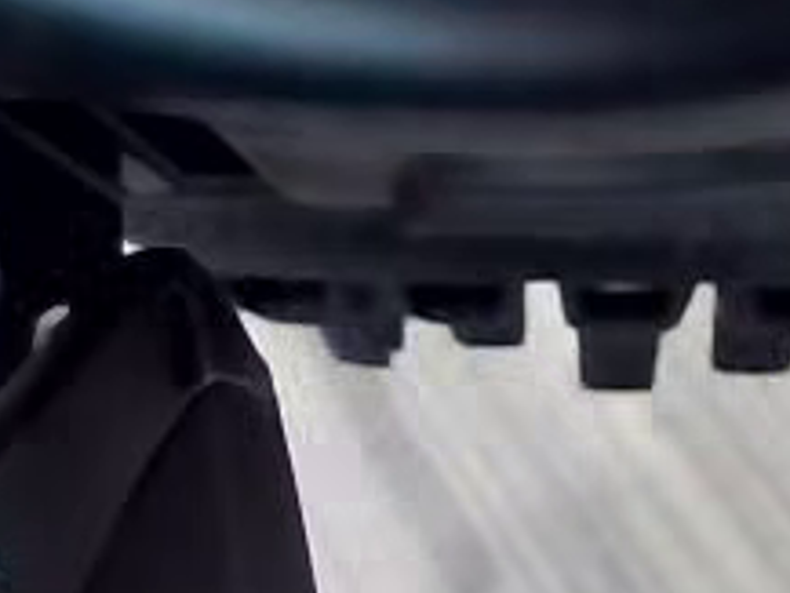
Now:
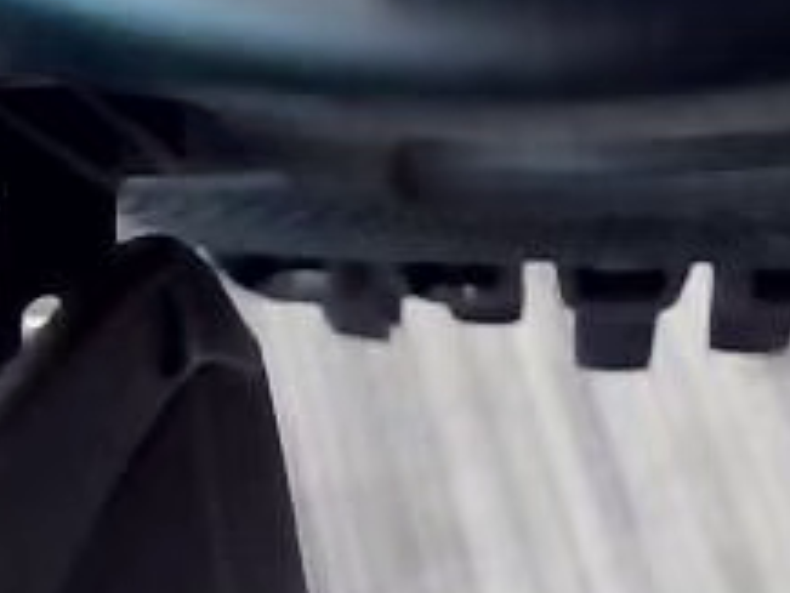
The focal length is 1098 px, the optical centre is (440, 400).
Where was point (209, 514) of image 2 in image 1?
on the gripper
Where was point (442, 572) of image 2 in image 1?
out of view
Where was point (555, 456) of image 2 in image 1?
out of view
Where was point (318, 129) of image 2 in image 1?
on the gripper
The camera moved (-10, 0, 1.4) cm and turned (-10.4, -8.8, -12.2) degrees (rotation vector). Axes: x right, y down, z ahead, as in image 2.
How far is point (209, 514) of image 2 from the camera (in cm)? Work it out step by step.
In image 1: it moves with the camera, so can't triangulate
Depth by eye ≈ 7.0 cm
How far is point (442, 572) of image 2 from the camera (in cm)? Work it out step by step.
In image 1: out of view, so can't triangulate
Depth by eye ≈ 73.1 cm
